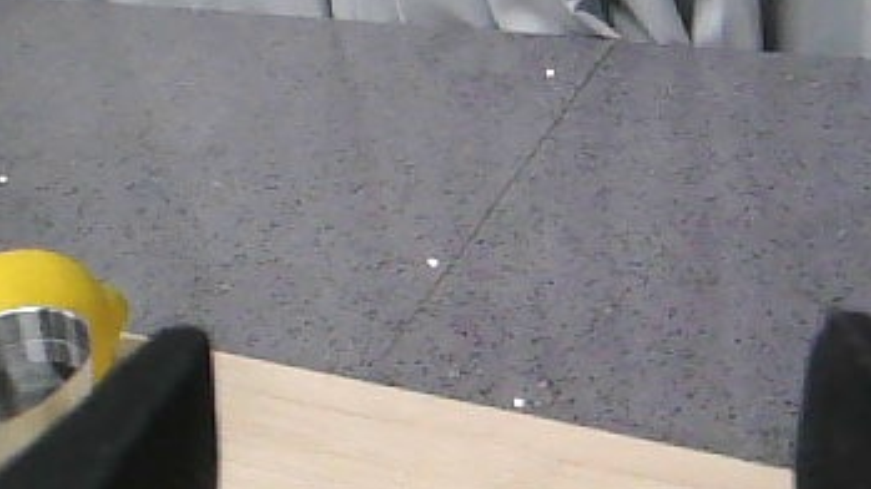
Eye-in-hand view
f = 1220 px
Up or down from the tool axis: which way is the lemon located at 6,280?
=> Down
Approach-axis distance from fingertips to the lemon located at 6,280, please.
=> 28.0 cm
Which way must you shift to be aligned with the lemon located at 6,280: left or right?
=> Left
